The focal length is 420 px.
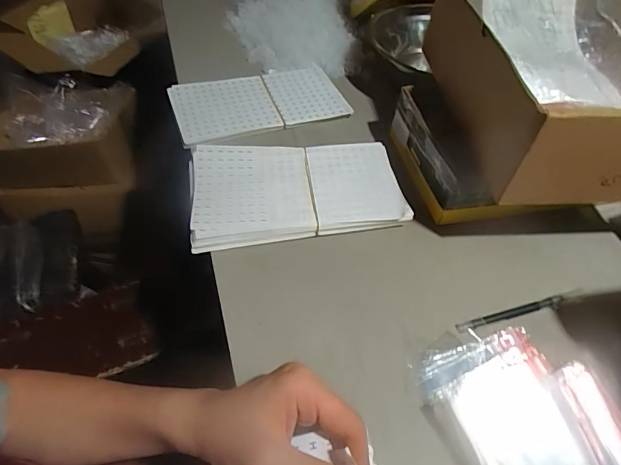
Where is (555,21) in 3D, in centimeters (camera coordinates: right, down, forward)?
(30.0, -25.9, 50.7)

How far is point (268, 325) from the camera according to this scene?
391mm

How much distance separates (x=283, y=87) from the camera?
666 mm

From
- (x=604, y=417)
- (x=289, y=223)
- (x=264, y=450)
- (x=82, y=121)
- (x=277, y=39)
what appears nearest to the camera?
(x=264, y=450)

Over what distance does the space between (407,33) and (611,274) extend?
0.53 metres

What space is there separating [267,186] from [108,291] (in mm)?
428

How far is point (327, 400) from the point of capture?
266mm

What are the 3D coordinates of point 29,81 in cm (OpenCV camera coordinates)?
(-80.0, -43.1, 117.9)

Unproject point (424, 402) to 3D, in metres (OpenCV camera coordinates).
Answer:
(0.095, 0.142, 0.349)

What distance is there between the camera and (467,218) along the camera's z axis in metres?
0.48

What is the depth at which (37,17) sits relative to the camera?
143.5cm

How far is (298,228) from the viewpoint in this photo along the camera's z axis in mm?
445

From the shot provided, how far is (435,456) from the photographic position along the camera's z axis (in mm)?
326

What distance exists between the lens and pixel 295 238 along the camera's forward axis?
44.8cm

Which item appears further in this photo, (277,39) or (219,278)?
(277,39)

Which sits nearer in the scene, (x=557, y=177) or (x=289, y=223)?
(x=557, y=177)

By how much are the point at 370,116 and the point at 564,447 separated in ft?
1.51

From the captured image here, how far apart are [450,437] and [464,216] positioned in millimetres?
238

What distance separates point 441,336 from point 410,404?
7.0 cm

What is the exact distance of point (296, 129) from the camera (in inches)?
23.24

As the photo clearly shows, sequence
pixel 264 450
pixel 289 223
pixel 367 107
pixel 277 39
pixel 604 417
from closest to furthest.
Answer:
pixel 264 450 → pixel 604 417 → pixel 289 223 → pixel 367 107 → pixel 277 39

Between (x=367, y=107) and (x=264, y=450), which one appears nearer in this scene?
(x=264, y=450)

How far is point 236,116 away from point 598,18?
1.581 ft
